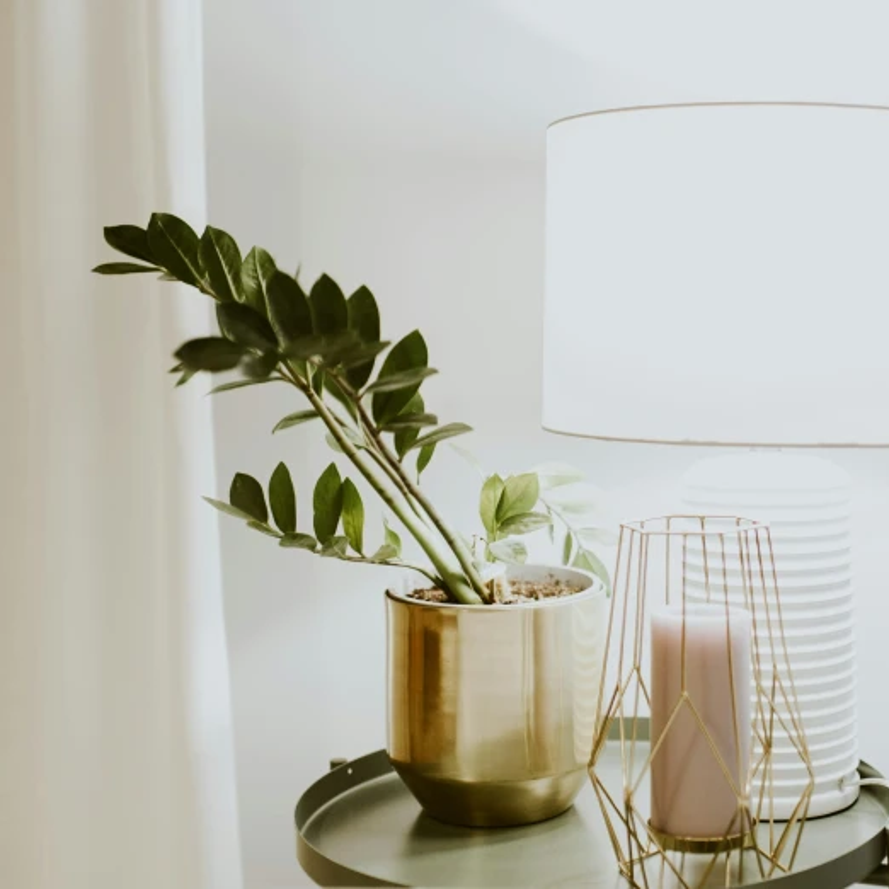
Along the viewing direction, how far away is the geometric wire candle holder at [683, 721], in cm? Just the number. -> 142.4
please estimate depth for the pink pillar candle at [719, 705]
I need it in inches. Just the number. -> 55.8
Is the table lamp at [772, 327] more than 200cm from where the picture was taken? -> No.
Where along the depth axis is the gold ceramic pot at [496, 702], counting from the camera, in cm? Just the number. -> 145.7
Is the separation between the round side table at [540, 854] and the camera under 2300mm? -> Yes.
